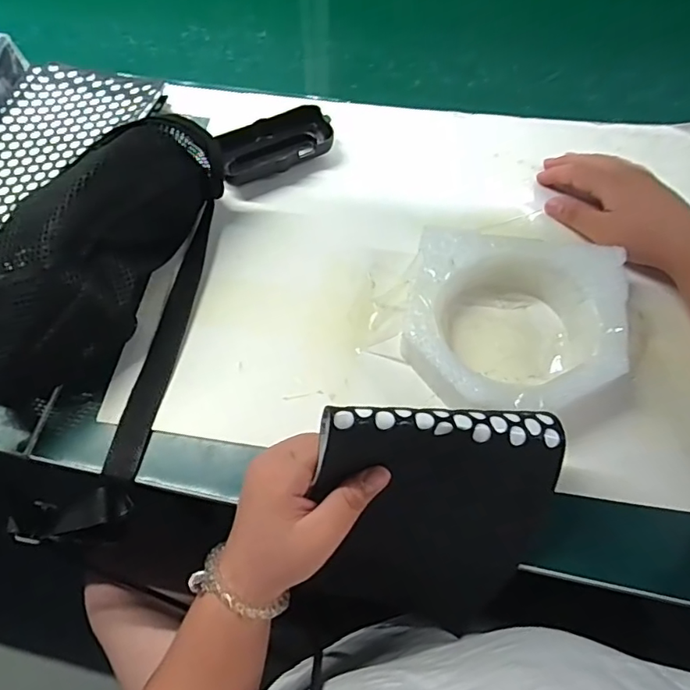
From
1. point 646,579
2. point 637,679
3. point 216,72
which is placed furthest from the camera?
point 216,72

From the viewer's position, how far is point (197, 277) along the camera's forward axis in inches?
16.52

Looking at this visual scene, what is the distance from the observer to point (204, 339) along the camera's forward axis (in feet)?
1.320

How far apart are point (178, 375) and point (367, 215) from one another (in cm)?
20.6

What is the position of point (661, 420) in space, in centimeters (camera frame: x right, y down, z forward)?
(21.7, 5.1, 37.4)

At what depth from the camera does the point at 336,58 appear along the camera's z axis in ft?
1.830

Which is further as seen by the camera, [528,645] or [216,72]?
[216,72]

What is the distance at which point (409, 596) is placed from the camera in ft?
1.391

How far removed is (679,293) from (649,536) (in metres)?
0.177

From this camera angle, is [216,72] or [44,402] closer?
[44,402]

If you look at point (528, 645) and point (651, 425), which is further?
point (651, 425)

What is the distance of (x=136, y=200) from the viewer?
402 mm

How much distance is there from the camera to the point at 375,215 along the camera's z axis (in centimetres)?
45.6

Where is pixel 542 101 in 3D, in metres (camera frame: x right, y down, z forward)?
(0.192, -0.239, 0.523)

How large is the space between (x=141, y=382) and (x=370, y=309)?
180 mm

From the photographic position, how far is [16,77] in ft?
1.689

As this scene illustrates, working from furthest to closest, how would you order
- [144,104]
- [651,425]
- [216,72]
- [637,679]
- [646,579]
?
[216,72] > [144,104] > [651,425] > [646,579] > [637,679]

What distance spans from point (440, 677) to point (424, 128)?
43.8 centimetres

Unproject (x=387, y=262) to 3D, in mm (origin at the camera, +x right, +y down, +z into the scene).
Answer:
(34, -67, 428)

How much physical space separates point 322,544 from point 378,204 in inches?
11.39

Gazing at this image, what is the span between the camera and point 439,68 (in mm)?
545

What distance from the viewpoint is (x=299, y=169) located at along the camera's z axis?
48.0 cm

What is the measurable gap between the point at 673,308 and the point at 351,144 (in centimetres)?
30.1
